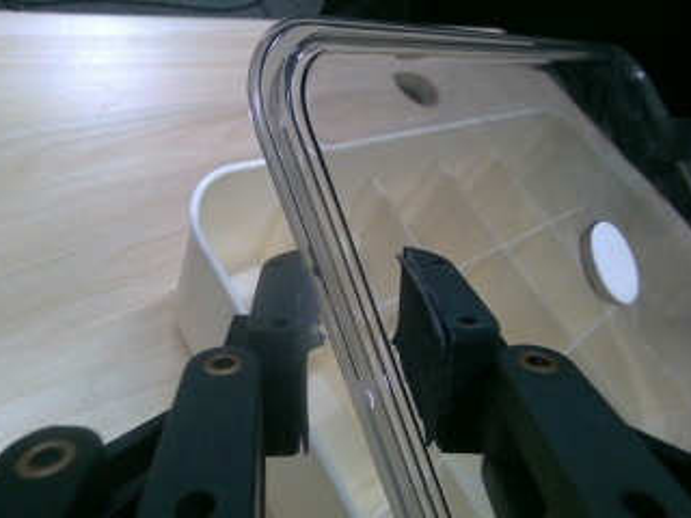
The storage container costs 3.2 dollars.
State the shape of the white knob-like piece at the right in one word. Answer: Round
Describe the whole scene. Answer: A black two-fingered gripper is positioned around the edge of a clear plastic lid. Beneath the lid is an off-white box divided into compartments, resting on a light wood-grain surface. The background at the upper right is dark.
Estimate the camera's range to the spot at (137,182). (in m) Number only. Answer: 0.242
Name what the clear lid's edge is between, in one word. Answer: Fingers
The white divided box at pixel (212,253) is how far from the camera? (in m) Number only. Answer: 0.150
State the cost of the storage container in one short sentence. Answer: The storage container costs 3.2 dollars.
